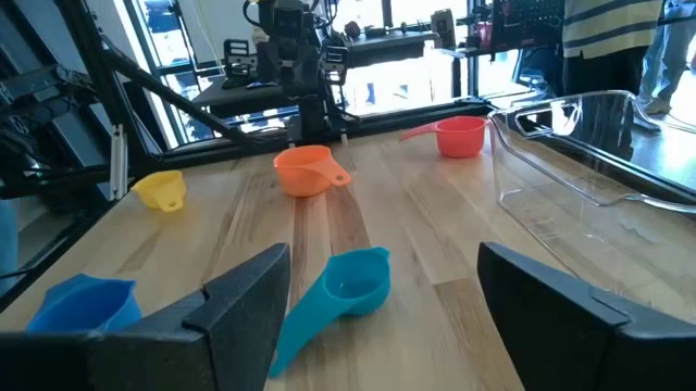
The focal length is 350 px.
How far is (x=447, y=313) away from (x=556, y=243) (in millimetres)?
146

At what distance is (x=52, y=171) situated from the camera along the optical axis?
29.19 inches

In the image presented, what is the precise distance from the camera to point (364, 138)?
2.411ft

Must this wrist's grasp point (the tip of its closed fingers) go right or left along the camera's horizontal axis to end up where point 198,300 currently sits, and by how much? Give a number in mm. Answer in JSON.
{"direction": "left", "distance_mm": 41}

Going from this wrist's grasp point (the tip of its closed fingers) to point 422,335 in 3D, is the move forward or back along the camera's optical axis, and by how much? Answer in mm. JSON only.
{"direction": "forward", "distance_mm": 168}

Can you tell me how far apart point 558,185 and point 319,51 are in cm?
39.0

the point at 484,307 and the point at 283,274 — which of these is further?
the point at 484,307

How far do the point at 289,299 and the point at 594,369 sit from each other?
0.983 ft

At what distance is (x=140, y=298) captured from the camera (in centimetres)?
36.6

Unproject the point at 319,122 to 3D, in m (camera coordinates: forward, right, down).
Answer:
(0.718, -0.072, -0.151)

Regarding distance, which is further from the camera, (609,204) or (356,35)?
(356,35)

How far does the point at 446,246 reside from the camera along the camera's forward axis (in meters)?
0.373

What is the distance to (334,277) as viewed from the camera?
31.8 centimetres

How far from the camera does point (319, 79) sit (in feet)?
1.849

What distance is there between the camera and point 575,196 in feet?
1.392

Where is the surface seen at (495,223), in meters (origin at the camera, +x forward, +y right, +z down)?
(0.397, 0.159, 0.030)

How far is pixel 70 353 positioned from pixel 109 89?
0.764 meters

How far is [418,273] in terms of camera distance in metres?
0.341

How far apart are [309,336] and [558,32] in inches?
112.08

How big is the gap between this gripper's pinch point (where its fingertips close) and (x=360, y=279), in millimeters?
211

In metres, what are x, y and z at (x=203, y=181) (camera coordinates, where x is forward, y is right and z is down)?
(0.639, -0.273, -0.027)

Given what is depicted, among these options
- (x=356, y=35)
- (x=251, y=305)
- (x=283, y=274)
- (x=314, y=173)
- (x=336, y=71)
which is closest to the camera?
(x=251, y=305)

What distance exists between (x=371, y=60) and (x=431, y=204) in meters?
0.852

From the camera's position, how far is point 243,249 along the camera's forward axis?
0.421 meters

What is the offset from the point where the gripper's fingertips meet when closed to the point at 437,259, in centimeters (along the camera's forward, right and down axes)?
(24.8, 7.4, 4.5)

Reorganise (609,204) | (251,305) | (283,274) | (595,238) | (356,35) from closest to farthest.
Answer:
1. (251,305)
2. (283,274)
3. (595,238)
4. (609,204)
5. (356,35)

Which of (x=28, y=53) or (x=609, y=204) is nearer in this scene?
(x=609, y=204)
